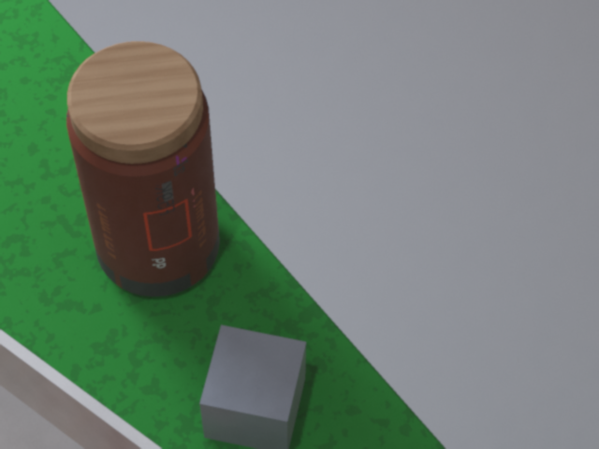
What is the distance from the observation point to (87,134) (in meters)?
0.67

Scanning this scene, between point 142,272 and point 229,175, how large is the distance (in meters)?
0.89

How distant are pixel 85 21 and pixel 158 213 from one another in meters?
1.09

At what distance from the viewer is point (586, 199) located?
1634mm

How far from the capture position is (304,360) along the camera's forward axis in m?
0.74

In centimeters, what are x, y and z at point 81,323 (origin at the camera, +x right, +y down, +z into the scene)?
(-11.9, 5.4, 78.1)

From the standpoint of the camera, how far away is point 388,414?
75.6 centimetres

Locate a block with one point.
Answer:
(253, 389)

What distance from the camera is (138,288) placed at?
2.551ft

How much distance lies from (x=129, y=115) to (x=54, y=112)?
19.4 cm

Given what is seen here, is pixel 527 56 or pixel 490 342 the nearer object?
pixel 490 342

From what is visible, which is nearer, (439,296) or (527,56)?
(439,296)

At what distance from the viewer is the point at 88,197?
2.361 ft

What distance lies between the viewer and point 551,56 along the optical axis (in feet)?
5.70

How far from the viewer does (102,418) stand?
673 millimetres

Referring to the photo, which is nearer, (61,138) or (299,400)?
(299,400)

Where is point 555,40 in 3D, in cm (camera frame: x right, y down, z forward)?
(31.3, -22.5, 174.9)

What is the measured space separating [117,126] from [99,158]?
0.067 ft
